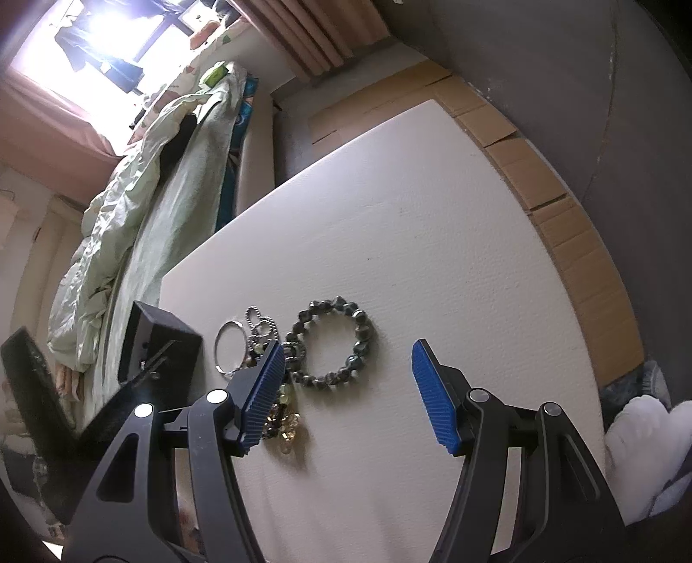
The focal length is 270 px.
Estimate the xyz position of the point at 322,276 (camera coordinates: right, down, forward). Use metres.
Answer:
(-0.017, -0.001, 0.193)

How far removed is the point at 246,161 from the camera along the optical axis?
75.6 centimetres

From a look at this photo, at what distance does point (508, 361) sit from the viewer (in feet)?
0.37

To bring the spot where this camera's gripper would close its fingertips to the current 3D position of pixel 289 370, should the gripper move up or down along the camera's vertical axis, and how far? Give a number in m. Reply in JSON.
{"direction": "down", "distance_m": 0.029}

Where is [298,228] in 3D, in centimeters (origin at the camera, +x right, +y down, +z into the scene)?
(-4.1, -4.3, 22.3)

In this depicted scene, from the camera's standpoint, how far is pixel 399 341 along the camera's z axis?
0.486 ft

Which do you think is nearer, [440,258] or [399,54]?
[440,258]

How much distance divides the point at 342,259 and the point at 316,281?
0.083 ft

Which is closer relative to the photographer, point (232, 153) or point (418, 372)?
point (418, 372)

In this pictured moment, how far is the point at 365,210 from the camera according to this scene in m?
0.19

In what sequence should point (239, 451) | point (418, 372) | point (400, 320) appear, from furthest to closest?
point (400, 320) → point (418, 372) → point (239, 451)

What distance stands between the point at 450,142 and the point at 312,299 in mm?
157

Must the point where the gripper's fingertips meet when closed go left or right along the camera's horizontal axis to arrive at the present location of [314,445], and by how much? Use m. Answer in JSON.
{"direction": "left", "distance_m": 0.022}

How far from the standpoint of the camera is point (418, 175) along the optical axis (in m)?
0.18

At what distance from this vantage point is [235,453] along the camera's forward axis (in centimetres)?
6.1

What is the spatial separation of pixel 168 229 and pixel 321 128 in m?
0.87

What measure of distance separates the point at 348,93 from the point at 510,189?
1.25 metres

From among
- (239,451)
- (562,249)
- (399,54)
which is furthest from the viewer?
(399,54)

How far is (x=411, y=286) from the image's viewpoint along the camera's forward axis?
0.508 feet

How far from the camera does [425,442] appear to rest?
119 mm

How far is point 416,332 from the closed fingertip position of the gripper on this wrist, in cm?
4.2

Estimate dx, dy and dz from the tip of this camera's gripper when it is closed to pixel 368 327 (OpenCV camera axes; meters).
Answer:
(0.012, -0.007, 0.029)

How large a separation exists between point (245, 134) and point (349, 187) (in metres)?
0.85

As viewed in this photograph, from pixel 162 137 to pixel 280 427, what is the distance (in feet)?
2.69

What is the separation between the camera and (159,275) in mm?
380

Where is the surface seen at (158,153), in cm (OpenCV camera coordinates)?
(-53.0, -35.0, 54.8)
